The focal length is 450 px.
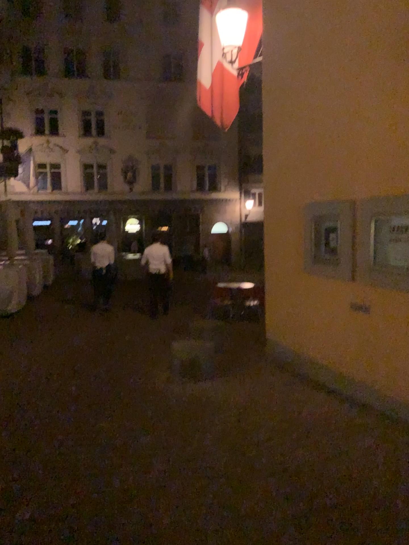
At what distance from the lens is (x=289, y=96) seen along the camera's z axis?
185 inches

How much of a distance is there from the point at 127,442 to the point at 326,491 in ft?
4.90

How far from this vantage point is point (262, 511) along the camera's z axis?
2598mm

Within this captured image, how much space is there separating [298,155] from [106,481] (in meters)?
3.46

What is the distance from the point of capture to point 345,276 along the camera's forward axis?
3980mm

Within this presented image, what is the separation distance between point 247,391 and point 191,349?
83 cm

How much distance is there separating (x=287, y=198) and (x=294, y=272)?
0.80 m

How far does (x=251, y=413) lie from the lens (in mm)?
4023

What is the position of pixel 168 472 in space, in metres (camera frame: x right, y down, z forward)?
(-0.24, 1.38, 3.04)

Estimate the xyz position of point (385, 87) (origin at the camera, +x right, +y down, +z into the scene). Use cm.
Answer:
(139, -137, 348)

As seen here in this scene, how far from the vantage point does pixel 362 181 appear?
3.78 metres

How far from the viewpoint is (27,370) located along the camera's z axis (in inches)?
188

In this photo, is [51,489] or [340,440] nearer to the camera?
[51,489]

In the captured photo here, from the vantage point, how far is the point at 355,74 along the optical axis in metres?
3.77

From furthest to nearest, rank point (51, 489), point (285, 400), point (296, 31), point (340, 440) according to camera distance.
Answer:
point (296, 31) > point (285, 400) > point (340, 440) > point (51, 489)

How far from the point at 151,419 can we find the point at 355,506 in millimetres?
1899

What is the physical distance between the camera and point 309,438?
3.49m

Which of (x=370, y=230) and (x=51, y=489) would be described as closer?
(x=51, y=489)

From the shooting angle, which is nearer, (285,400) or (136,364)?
(285,400)

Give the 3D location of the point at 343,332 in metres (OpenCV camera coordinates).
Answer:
(1.26, 0.59, 4.09)

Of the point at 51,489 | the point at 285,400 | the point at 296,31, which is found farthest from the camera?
the point at 296,31

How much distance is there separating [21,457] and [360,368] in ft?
9.08

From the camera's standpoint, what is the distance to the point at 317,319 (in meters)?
4.47
